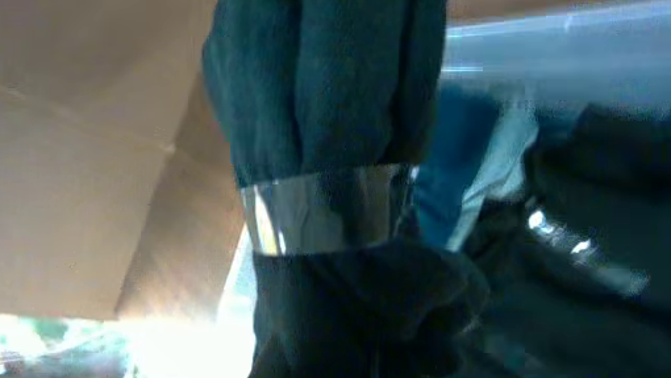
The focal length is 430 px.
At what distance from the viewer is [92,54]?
2.534ft

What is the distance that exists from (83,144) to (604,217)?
85.2 cm

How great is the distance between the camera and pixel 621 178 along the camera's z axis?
255mm

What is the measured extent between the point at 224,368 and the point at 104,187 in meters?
0.485

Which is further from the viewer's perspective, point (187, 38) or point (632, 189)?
point (187, 38)

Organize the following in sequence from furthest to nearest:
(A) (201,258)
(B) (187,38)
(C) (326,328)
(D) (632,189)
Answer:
1. (B) (187,38)
2. (A) (201,258)
3. (D) (632,189)
4. (C) (326,328)

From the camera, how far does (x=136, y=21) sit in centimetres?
80.7

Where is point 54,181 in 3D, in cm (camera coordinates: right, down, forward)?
(-53.9, -1.5, 78.4)

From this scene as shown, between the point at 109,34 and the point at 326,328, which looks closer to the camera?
the point at 326,328

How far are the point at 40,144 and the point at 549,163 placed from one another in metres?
0.833

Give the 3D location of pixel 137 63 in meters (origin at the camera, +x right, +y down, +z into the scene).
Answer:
(-0.396, -0.250, 0.828)

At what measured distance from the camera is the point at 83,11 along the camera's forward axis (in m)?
0.746

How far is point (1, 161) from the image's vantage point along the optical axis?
72.1cm

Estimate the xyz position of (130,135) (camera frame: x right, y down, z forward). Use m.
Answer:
(-0.422, -0.111, 0.855)

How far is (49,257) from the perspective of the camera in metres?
0.809

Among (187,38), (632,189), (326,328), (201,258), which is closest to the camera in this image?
(326,328)

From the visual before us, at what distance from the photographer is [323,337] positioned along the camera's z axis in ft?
0.268

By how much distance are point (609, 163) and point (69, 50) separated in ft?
2.769

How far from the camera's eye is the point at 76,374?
2496 millimetres

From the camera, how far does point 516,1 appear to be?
0.408 metres

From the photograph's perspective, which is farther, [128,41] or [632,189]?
[128,41]

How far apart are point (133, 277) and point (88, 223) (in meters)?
0.145

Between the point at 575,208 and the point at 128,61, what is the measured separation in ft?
2.706
